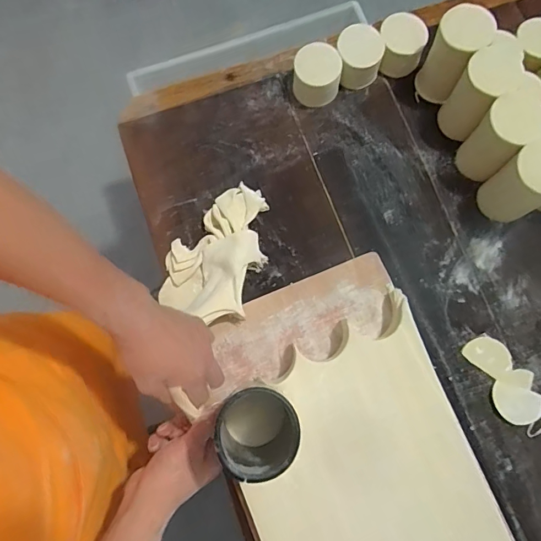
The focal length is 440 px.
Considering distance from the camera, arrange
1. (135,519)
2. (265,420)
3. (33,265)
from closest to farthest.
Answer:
1. (33,265)
2. (135,519)
3. (265,420)

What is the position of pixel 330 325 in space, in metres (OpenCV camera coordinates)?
(0.083, 0.076, 0.601)

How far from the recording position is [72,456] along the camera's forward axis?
16.54 inches

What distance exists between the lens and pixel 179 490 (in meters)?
0.462

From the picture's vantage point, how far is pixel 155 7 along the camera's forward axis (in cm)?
172.3

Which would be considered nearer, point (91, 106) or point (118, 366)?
point (118, 366)

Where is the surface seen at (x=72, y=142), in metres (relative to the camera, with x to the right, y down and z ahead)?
(-0.710, -0.457, 1.561)

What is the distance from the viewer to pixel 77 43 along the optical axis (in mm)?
1728

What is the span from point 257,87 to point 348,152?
0.599 ft

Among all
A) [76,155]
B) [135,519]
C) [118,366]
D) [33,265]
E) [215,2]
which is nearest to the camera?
[33,265]

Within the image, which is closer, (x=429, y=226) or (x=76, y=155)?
(x=429, y=226)

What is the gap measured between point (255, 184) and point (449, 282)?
0.323 meters

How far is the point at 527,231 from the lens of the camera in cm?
65.6

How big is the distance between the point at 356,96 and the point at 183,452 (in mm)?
582

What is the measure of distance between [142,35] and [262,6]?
1.632 feet

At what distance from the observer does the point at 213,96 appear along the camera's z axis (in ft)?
2.292

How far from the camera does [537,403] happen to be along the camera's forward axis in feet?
1.957

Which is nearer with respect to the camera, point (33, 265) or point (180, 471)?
point (33, 265)

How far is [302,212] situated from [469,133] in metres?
0.276

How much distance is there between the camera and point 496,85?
57.2 cm

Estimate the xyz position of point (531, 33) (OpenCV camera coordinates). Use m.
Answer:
(0.404, -0.366, 0.673)

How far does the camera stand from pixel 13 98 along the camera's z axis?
1.650 m

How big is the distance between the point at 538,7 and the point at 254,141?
55.5 cm
